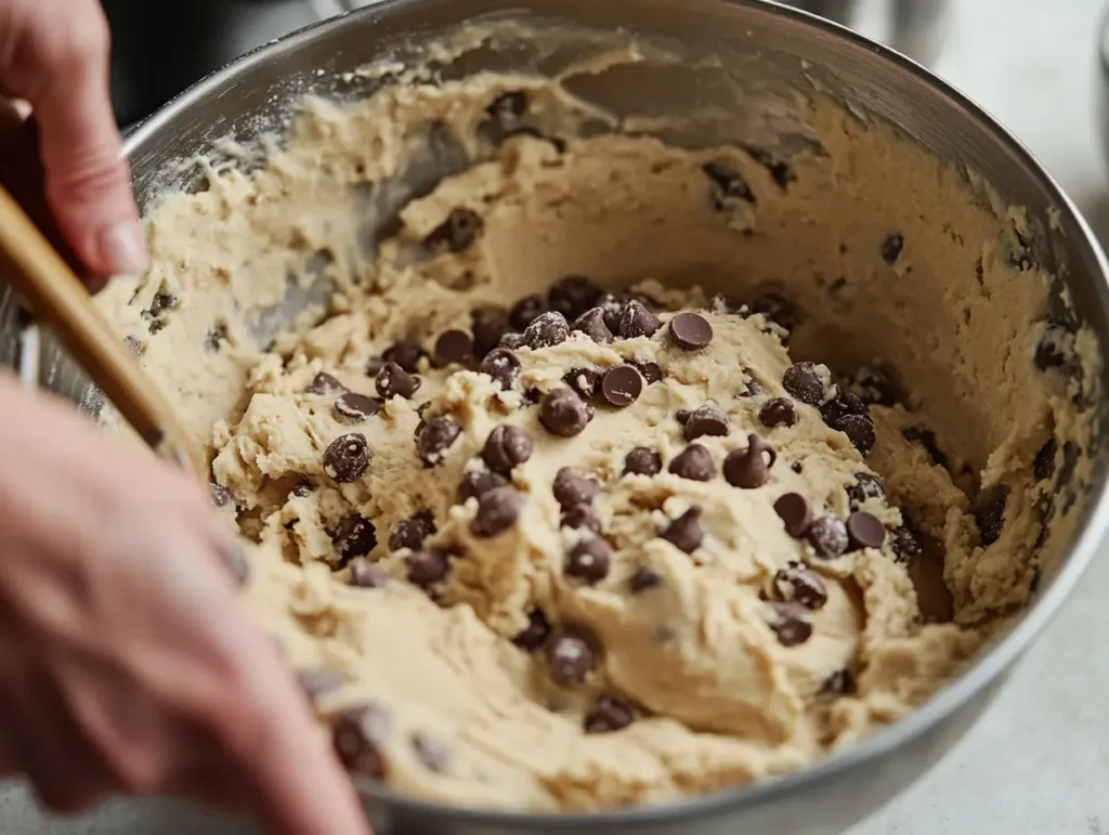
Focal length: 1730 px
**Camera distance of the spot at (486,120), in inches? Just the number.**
18.8

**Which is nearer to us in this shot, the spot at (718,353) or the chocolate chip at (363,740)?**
chocolate chip at (363,740)

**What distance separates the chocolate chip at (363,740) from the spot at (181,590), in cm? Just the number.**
5.5

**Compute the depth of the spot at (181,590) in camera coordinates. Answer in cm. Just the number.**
29.0

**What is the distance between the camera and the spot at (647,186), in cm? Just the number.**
48.3

